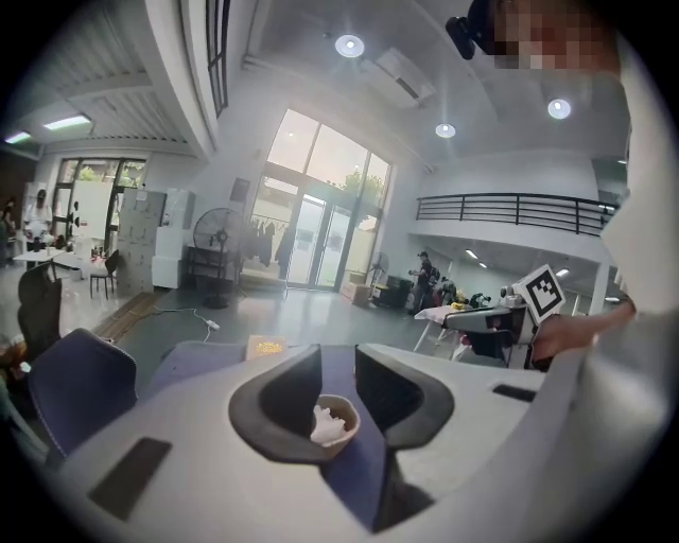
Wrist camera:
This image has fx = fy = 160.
Query: Next, the distance between the surface at column 277, row 307 and the surface at column 325, row 321. Measure in metres. Digits only.
Result: 0.87
Query: Give the pixel coordinates of any box.
Result: column 342, row 405
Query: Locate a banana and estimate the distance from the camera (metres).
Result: not in view
